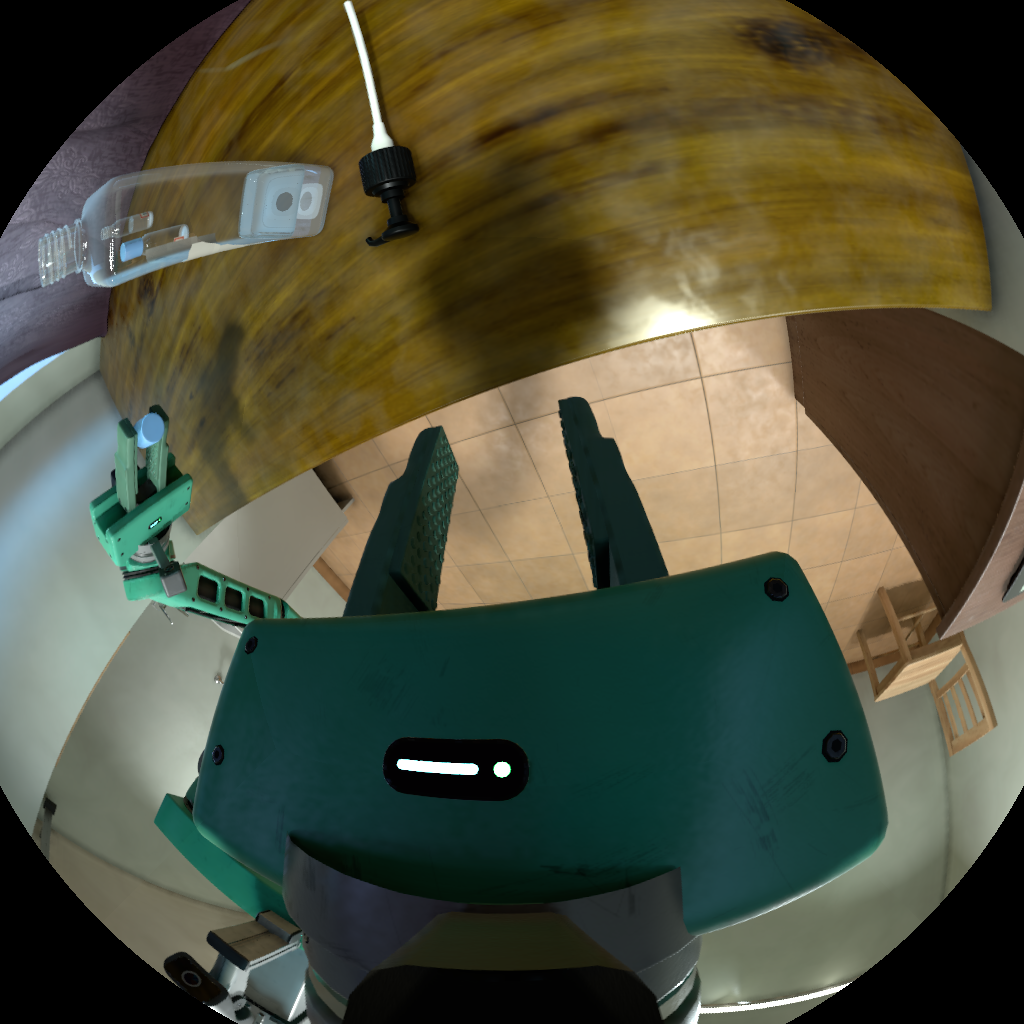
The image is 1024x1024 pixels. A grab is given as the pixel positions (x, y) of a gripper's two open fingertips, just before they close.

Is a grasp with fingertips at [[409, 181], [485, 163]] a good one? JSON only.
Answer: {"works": false, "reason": "finger_hits_object"}

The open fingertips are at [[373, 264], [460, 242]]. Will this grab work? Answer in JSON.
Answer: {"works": false, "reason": "slips"}

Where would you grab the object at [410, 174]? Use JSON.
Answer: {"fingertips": [[369, 206], [435, 186]]}

